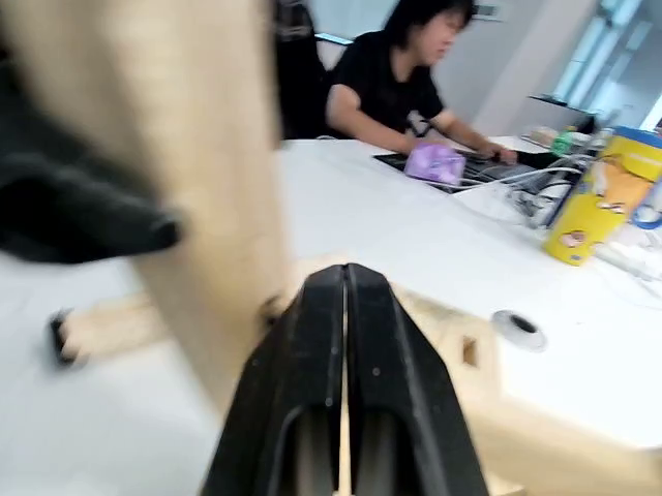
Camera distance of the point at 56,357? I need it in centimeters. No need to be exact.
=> 20 cm
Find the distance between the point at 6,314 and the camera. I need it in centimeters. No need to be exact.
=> 22 cm
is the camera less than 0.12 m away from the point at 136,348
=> no
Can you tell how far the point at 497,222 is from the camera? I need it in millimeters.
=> 539 mm
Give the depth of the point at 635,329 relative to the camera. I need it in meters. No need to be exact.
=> 0.35 m
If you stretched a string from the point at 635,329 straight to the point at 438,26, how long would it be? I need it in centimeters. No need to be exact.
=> 91 cm
